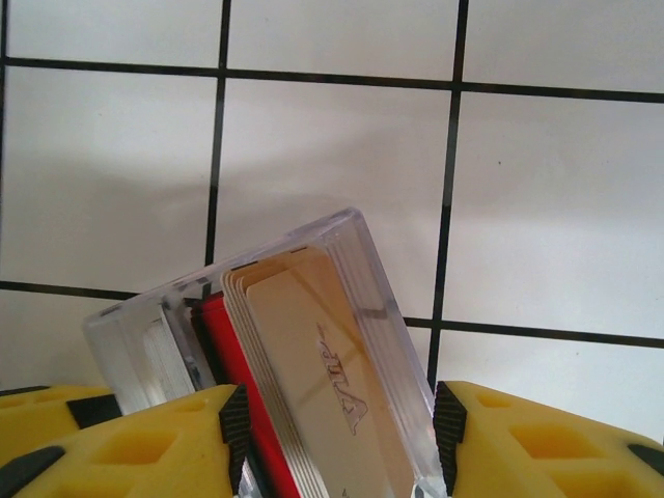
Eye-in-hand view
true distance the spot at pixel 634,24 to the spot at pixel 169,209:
21 centimeters
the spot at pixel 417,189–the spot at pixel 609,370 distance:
11 centimeters
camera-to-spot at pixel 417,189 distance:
17 centimeters
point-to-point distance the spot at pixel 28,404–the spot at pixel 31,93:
13 centimeters
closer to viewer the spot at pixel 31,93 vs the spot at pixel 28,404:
the spot at pixel 28,404
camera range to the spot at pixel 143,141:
18 centimeters
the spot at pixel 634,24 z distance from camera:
17 centimeters
